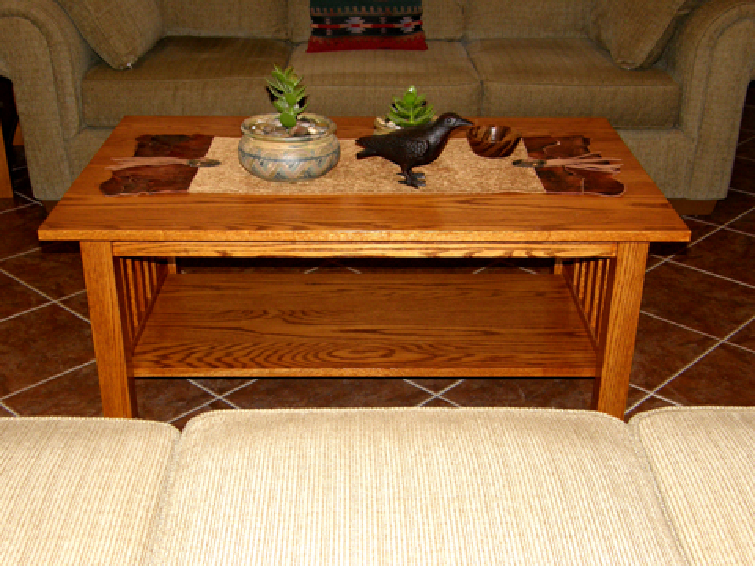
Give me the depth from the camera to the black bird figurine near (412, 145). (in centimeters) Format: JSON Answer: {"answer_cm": 243.9}
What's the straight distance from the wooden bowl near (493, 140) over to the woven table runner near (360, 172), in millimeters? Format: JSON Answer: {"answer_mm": 289}
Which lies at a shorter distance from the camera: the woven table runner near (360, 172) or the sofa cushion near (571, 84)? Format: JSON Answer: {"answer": "woven table runner"}
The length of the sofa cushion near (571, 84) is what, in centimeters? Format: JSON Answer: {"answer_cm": 53.6}
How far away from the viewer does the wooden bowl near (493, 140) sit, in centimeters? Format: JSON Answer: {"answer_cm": 261.1}
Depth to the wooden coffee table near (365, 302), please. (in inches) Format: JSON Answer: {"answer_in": 105.6}
